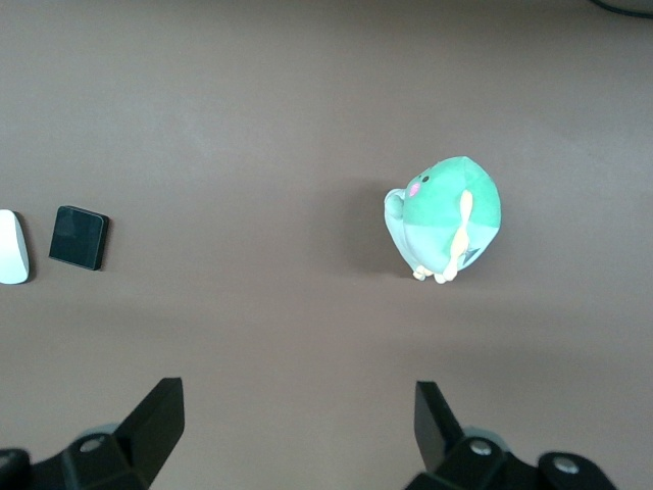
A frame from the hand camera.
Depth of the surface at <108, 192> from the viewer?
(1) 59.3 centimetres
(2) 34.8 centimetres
1
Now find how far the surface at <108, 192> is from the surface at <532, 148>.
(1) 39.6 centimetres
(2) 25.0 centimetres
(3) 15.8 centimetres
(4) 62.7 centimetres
4
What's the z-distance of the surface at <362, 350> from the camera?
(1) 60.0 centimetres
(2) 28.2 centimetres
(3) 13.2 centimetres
1
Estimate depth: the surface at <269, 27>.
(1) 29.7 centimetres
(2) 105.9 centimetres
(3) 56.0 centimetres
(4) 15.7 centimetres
3
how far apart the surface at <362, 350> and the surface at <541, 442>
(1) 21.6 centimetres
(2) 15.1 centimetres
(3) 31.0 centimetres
3
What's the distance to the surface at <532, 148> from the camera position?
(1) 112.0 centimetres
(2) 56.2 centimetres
2
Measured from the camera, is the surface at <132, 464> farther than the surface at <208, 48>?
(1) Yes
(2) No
2
